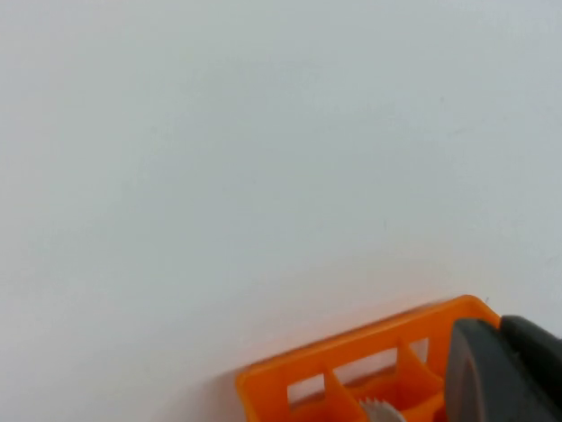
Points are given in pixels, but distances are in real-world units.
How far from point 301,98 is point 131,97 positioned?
95 millimetres

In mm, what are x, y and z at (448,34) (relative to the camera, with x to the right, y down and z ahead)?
(100, -106, 331)

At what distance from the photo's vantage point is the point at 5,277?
30.6 cm

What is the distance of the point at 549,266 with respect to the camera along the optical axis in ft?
1.574

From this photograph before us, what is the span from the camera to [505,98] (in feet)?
1.216

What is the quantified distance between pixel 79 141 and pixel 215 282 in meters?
0.126

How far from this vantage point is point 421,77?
1.110ft

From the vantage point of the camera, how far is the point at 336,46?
1.012 ft

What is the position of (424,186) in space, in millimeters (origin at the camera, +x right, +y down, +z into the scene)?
(100, -17, 381)

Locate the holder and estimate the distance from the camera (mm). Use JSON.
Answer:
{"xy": [352, 375], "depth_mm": 428}

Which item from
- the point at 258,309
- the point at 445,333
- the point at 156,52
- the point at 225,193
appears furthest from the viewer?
the point at 445,333

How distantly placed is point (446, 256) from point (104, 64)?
0.286 meters

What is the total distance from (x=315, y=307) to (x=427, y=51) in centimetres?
19.1

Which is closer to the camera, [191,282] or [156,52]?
[156,52]

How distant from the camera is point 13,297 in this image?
0.313 meters

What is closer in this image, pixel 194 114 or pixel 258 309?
pixel 194 114

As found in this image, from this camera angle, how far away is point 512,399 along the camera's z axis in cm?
7.8

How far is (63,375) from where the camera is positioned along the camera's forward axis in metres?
0.350
